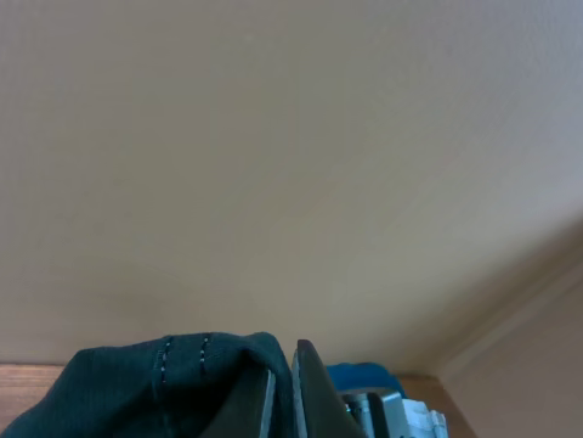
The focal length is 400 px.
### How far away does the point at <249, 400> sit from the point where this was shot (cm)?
6.5 centimeters.

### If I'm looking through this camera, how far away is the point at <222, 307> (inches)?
22.0 inches.

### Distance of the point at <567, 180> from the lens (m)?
0.607 meters.

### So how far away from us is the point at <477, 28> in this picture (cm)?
38.5 centimeters.

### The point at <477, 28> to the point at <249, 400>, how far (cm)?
43.0 centimeters.

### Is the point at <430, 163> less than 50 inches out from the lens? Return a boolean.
True

